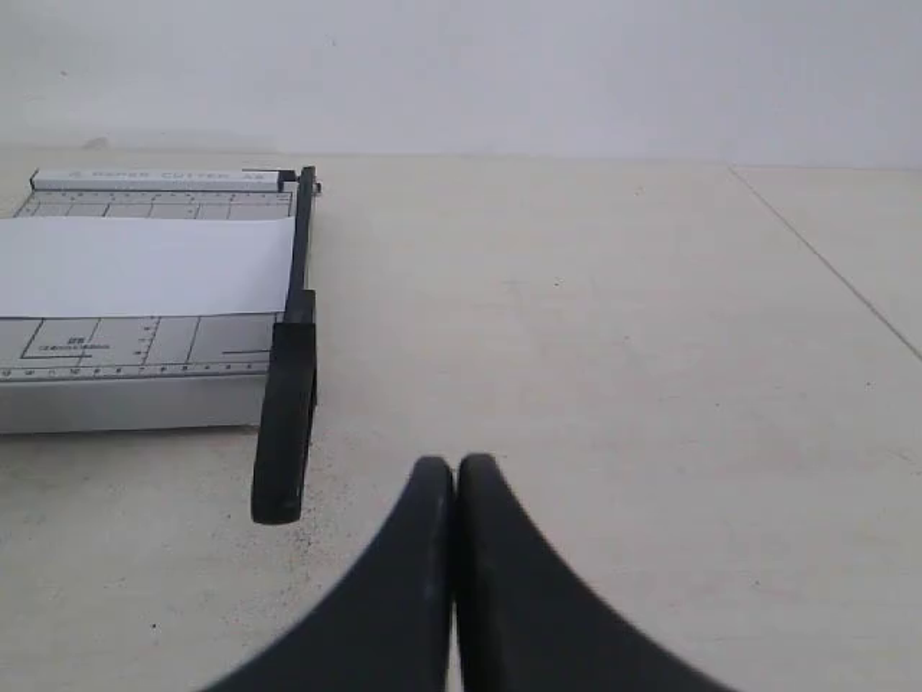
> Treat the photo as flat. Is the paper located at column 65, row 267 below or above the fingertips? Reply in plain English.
The paper located at column 65, row 267 appears above the fingertips in the photo.
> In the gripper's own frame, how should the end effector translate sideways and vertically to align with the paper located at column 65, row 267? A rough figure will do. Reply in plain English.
You'd move 214mm to the left and 41mm down.
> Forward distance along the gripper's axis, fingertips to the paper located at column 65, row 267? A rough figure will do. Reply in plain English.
It's 282mm.
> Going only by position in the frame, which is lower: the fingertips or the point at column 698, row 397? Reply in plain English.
The fingertips are lower in the frame.
